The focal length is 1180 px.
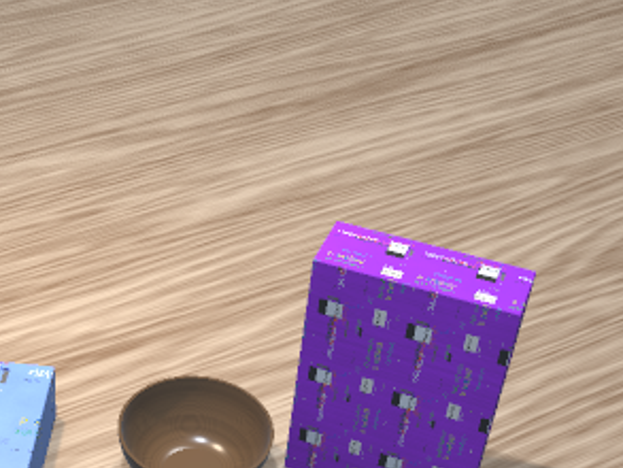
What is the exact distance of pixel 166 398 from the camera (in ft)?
3.441

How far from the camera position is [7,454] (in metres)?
0.935

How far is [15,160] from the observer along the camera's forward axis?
1.425 meters

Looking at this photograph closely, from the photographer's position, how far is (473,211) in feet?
4.679

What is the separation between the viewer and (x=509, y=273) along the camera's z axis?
932 mm

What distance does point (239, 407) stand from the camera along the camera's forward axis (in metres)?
1.049
